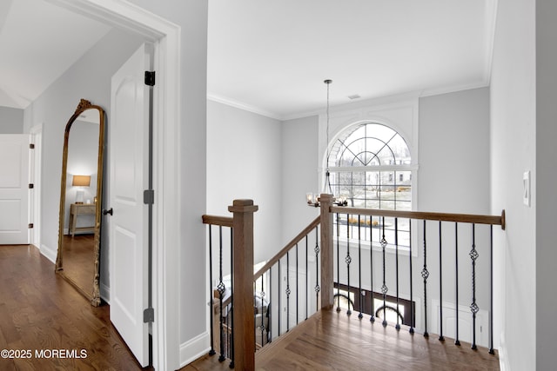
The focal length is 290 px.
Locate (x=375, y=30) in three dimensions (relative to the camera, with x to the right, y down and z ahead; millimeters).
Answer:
(959, -1530, 2820)

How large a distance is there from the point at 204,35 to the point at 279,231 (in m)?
4.77

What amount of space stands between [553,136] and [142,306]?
209cm

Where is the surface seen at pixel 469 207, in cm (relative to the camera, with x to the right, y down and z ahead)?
(280, 32, 419)

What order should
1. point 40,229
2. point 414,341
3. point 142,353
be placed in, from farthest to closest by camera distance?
point 40,229
point 414,341
point 142,353

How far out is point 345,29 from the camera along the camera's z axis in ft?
9.25

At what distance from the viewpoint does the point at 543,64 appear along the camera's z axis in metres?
0.86

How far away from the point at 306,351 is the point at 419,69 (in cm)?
361

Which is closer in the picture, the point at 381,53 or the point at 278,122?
the point at 381,53

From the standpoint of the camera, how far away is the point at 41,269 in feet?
11.3

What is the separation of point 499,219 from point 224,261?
4155 mm

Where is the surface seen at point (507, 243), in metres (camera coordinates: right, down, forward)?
(1.33, 0.34, 1.65)

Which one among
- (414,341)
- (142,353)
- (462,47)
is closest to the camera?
(142,353)

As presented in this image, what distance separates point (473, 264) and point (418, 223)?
108 inches

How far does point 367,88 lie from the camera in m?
4.47

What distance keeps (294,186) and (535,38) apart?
5264 mm

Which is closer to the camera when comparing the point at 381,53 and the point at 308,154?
the point at 381,53

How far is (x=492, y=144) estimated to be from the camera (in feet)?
11.1

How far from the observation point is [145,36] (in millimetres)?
1702

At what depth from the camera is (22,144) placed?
4.85m

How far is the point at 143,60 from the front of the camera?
1.81 meters

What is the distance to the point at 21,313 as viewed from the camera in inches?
91.8
